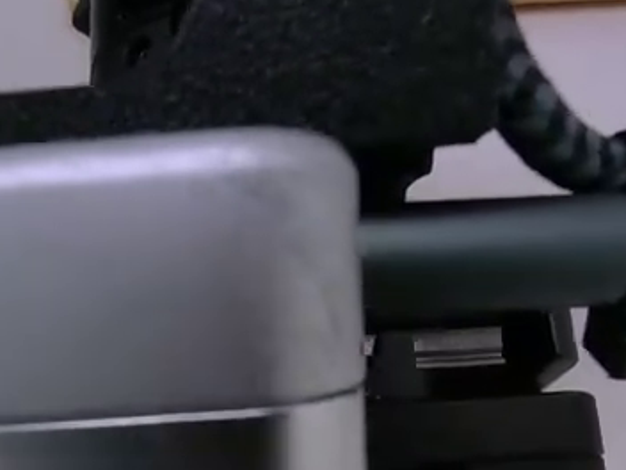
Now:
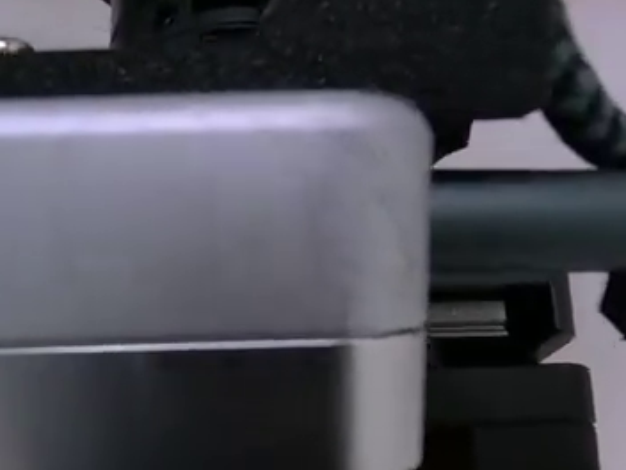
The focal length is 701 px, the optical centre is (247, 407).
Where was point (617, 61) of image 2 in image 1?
out of view
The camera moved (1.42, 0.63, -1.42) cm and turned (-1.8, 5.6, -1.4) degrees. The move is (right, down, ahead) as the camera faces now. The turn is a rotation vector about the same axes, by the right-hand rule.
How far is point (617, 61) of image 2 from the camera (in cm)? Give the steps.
In image 1: out of view, so can't triangulate
Estimated depth ≈ 31.8 cm
